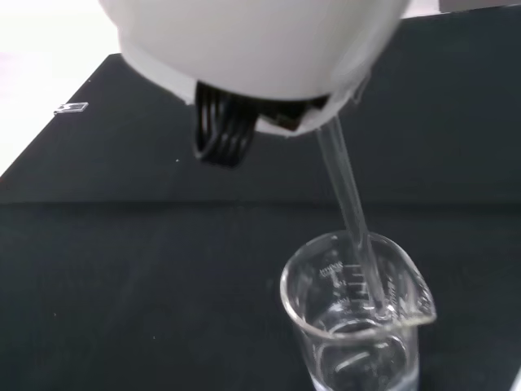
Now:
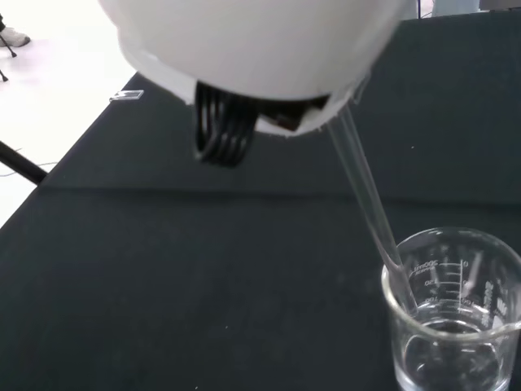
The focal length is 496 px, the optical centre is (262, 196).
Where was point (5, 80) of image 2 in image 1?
out of view
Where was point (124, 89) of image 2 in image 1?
[69, 101]
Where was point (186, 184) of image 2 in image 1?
[124, 196]
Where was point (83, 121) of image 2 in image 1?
hidden
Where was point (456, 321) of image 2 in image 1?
[366, 320]
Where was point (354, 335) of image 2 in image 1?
[277, 339]
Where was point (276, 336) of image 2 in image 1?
[202, 345]
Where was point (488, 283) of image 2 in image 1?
[389, 282]
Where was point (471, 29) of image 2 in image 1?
[407, 31]
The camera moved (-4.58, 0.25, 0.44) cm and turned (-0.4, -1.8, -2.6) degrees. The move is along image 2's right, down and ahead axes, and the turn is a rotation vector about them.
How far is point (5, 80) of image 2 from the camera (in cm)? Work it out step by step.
Match in image 1: out of view, so can't triangulate
Estimated depth ~ 275.8 cm
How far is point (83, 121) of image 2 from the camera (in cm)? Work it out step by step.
Match in image 1: hidden, so can't triangulate
Estimated depth ~ 222.0 cm
